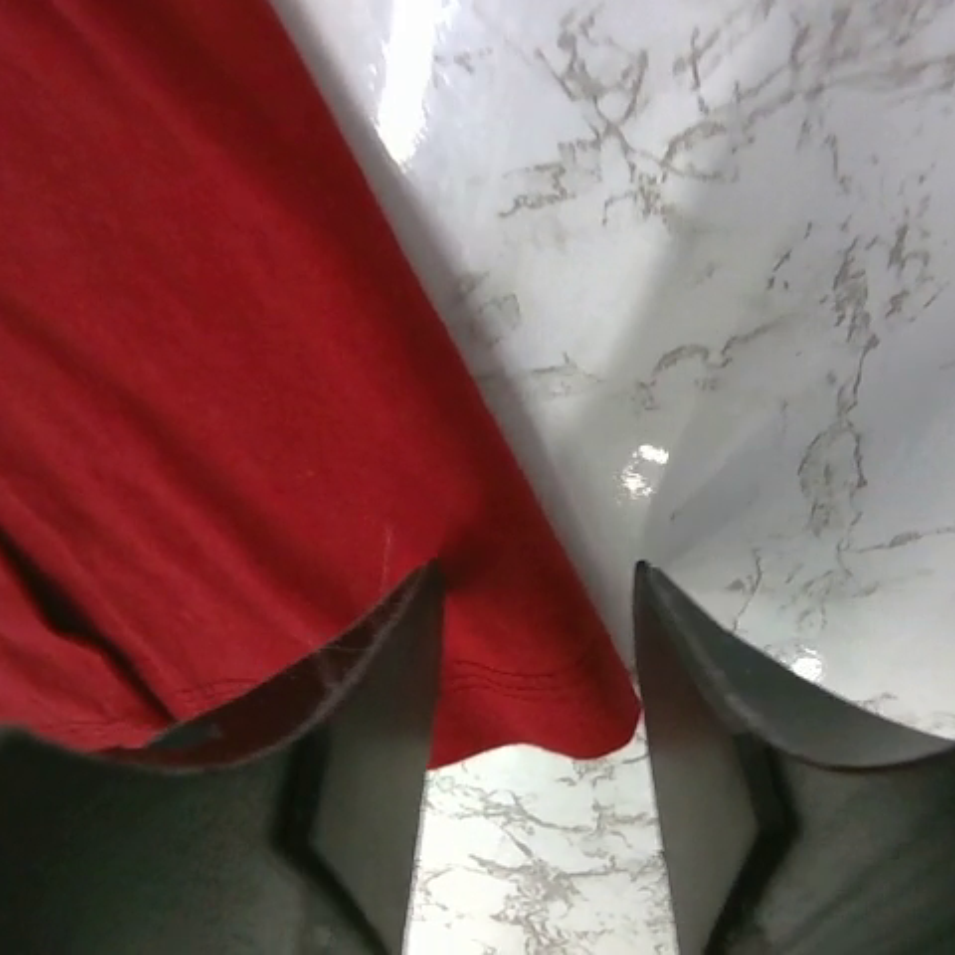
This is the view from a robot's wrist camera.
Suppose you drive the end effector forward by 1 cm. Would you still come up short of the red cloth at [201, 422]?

Yes

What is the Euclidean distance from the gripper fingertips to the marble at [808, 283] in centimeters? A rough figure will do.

~7 cm

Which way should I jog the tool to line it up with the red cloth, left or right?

Left

